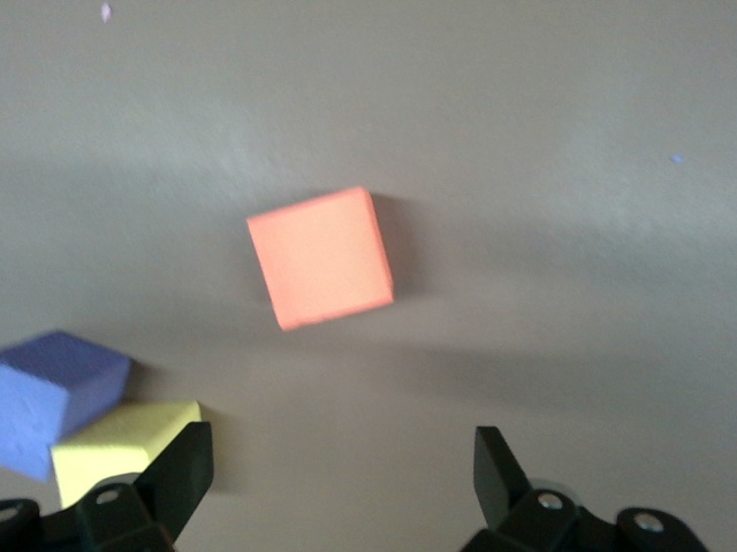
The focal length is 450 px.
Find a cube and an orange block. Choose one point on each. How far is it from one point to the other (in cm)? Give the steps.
Cube: at (62, 380), depth ≈ 26.1 cm
Orange block: at (320, 253), depth ≈ 22.9 cm
Difference in the image plane ≈ 17.2 cm
Depth difference = 26.1 - 22.9 = 3.2 cm
Straight-line distance = √(difference in the image plane² + depth difference²) = √(17.2² + 3.2²) = 17.5 cm
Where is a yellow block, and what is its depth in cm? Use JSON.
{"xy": [123, 442], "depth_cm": 25.9}
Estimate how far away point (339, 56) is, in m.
0.266
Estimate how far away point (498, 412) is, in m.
0.297
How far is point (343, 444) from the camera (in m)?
0.309
